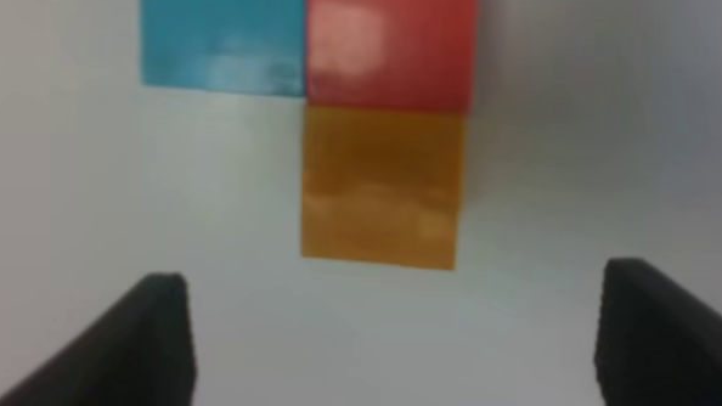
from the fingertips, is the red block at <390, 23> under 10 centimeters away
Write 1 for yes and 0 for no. 1
